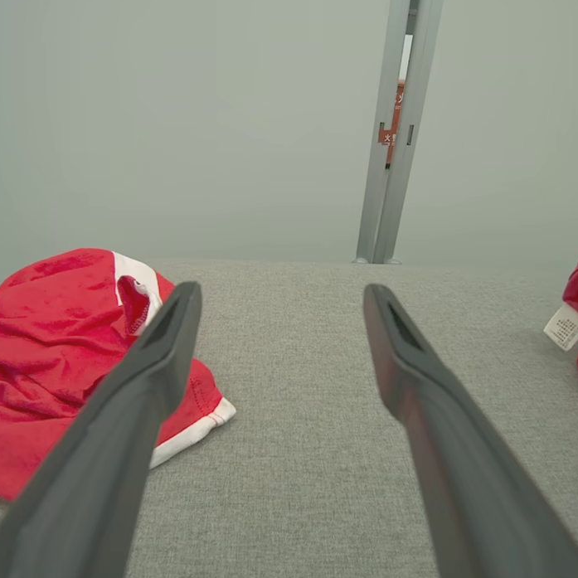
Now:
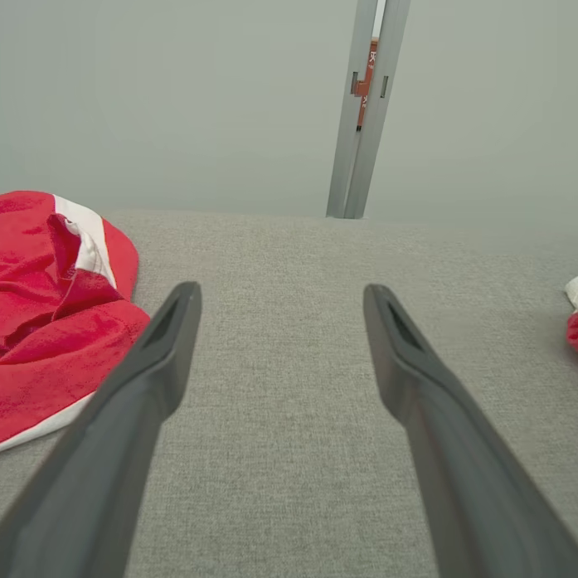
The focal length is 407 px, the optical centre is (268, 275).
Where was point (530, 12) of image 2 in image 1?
[550, 61]
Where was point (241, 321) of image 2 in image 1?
[291, 372]
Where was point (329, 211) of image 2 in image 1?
[359, 253]
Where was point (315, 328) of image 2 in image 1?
[362, 379]
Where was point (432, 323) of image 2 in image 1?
[475, 372]
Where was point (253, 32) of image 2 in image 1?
[285, 90]
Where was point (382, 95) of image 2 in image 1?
[409, 143]
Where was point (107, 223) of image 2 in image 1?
[160, 276]
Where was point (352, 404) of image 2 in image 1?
[403, 455]
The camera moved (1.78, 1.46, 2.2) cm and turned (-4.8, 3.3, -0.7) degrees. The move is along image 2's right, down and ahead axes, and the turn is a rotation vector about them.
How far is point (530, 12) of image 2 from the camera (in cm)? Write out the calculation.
Same point in image 1: (550, 61)
Lens distortion: too large to triangulate
Estimated depth ≈ 62.5 cm
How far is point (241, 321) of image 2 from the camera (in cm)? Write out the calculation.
Same point in image 1: (291, 372)
Lens distortion: small
Corrected for the turn = (291, 372) rotated by (4.8, -3.3, 0.7) degrees = (266, 337)
Shift in x = 266 - 241 = 25 px
Pixels from centre = 266 - 268 = -2 px
Depth = (focal length · move right - pixels from centre · move ahead) / shift = (407 · 1.78 - (-2) · 2.2) / 25 = (724.46 - (-4.4)) / 25 = 728.86 / 25 = 29.2 cm
